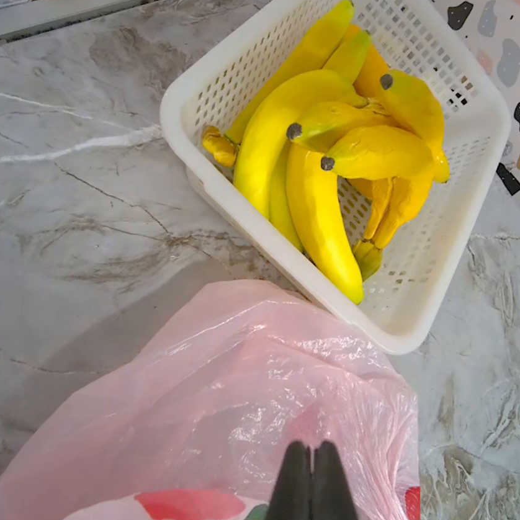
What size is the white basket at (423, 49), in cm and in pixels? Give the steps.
Physical size ≈ 26.4 cm
Opposite edges: (248, 20), (457, 264)
Size in the image = sqrt((457 - 248)^2 + (264 - 20)^2) = 321 px
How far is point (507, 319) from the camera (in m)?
0.551
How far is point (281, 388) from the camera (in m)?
0.358
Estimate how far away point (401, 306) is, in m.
0.362
